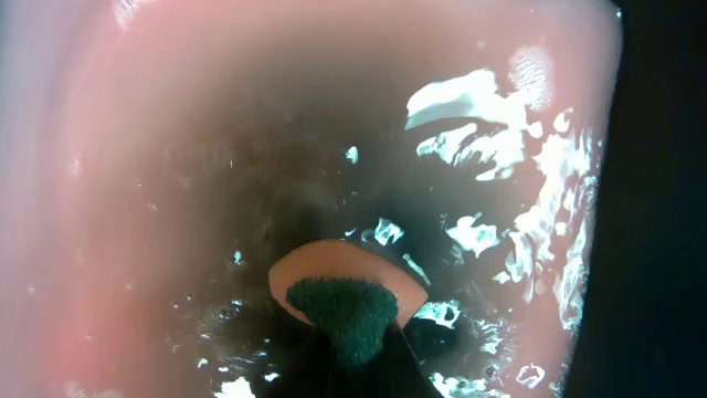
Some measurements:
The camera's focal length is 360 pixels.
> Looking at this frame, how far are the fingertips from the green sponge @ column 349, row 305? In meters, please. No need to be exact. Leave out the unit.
0.02
